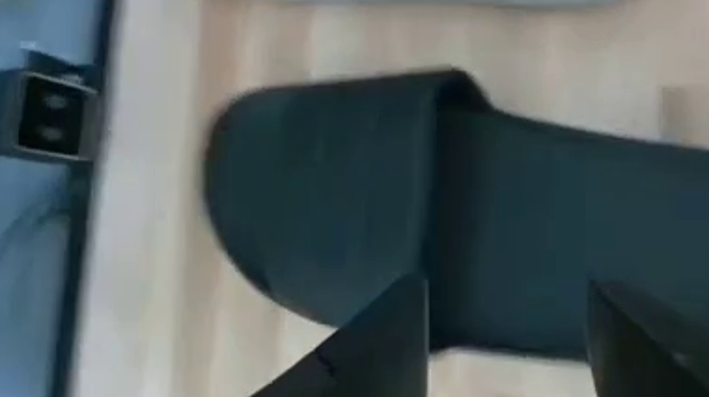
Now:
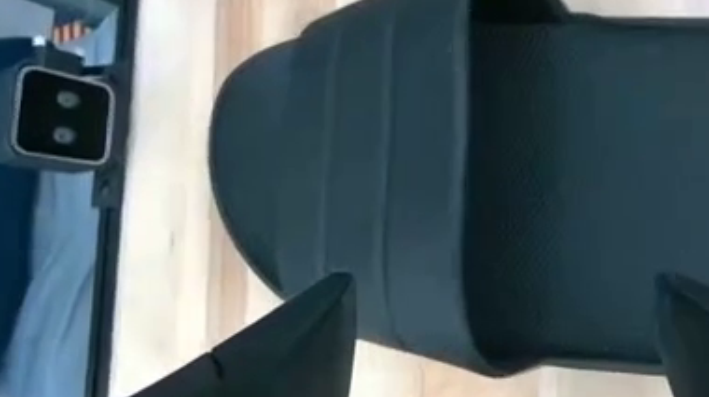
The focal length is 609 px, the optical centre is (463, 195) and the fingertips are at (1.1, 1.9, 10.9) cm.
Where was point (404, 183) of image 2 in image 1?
[378, 221]
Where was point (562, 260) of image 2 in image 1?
[476, 277]
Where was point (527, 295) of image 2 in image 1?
[450, 299]
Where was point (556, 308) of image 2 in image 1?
[468, 308]
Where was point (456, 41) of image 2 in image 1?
[425, 127]
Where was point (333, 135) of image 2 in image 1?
[323, 180]
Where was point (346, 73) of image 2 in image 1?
[336, 134]
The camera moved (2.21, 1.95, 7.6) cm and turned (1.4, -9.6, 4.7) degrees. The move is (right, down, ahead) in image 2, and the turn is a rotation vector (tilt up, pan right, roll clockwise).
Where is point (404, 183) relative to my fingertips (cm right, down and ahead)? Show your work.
Match in image 1: (378, 221)
Lens distortion: small
With the camera's turn undone = (378, 221) rotated by (-1.4, 9.6, -4.7) degrees = (483, 238)
Disparity in x = 483 − 404 = 79 px
Pixels from centre = 483 − 463 = 20 px
Depth = (focal length × move right − pixels from centre × move ahead) / disparity = (609 × 2.21 − 20 × 7.6) / 79 = (1345.89 − 152) / 79 = 1193.89 / 79 = 15.1 cm
Right of the camera = (x − centre x) × depth / focal length = (404 − 463) × 15.1 / 609 = -1.5 cm
Down from the camera = (y − centre y) × depth / focal length = (183 − 195) × 15.1 / 609 = -0.3 cm
Offset = (right, down, depth) − fingertips = (-1.5, -0.3, 15.1) − (1.1, 1.9, 10.9) = (-2.6, -2.2, 4.2) cm
Between the fingers? no
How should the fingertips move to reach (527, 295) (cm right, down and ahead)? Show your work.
Match in image 1: (450, 299)
Lens distortion: small
With the camera's turn undone = (450, 299) rotated by (-1.4, 9.6, -4.7) degrees = (562, 312)
Disparity in x = 562 − 527 = 35 px
Pixels from centre = 562 − 463 = 99 px
Depth = (focal length × move right − pixels from centre × move ahead) / disparity = (609 × 2.21 − 99 × 7.6) / 35 = (1345.89 − 752.4) / 35 = 593.49 / 35 = 17.0 cm
Right of the camera = (x − centre x) × depth / focal length = (527 − 463) × 17.0 / 609 = 1.8 cm
Down from the camera = (y − centre y) × depth / focal length = (295 − 195) × 17.0 / 609 = 2.8 cm
Offset = (right, down, depth) − fingertips = (1.8, 2.8, 17.0) − (1.1, 1.9, 10.9) = (0.7, 0.9, 6.1) cm
Between the fingers? no
